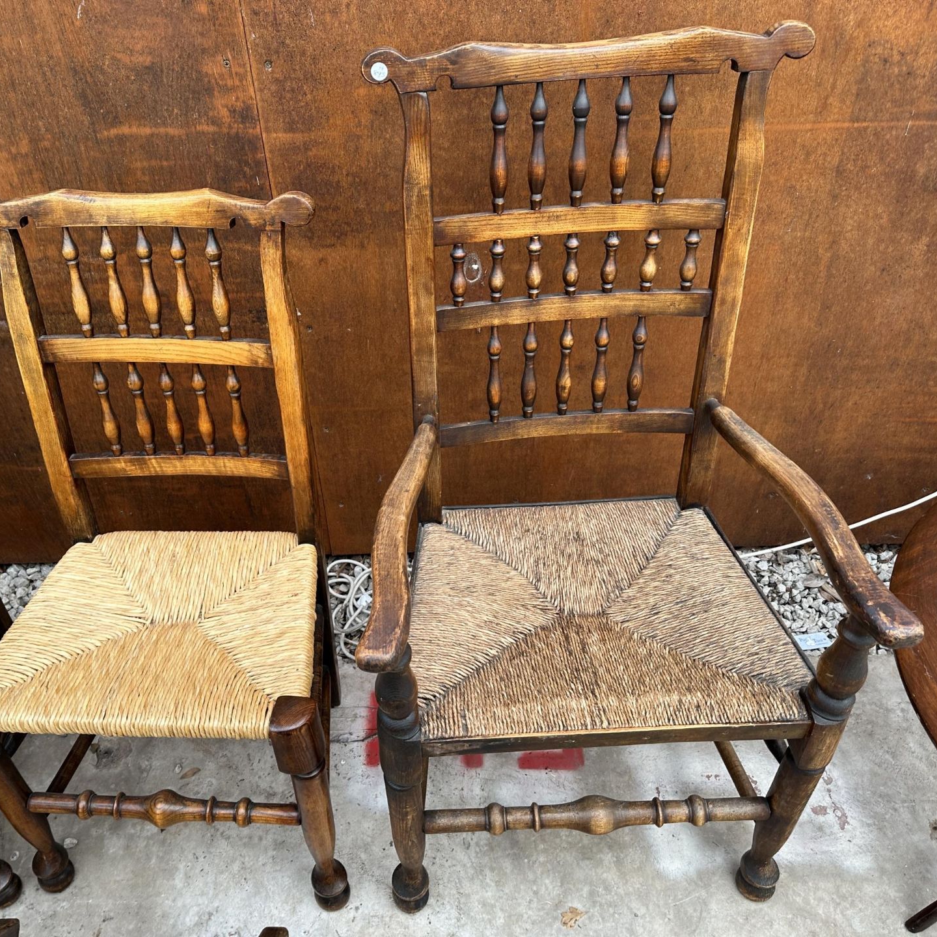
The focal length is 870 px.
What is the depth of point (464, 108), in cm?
122.2
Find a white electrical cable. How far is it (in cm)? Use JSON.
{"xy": [859, 522], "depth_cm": 168.7}
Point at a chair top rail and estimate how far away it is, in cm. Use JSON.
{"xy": [591, 58], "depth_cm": 98.5}
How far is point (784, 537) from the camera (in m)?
1.73
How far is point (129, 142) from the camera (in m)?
1.25
